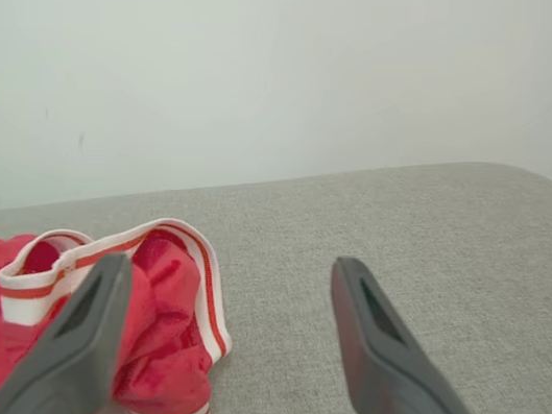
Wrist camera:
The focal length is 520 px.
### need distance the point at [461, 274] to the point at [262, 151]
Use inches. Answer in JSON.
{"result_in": 14.9}

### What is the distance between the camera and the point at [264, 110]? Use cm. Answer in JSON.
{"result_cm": 63.8}

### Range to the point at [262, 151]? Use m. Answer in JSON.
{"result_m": 0.658}

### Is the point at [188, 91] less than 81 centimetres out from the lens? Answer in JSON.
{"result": true}

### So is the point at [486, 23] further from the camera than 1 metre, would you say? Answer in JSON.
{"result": false}

